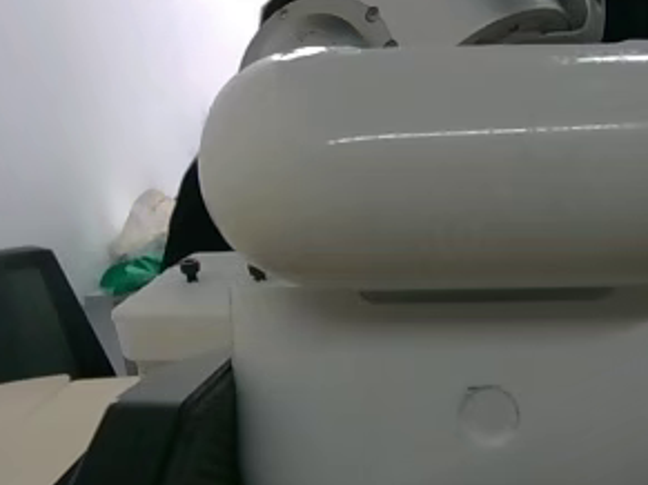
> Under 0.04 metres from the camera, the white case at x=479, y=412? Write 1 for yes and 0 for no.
0
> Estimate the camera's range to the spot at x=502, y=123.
approximately 0.075 metres
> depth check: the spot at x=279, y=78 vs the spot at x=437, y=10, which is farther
the spot at x=437, y=10
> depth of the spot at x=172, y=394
approximately 0.082 metres
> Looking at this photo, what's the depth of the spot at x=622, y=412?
approximately 0.080 metres
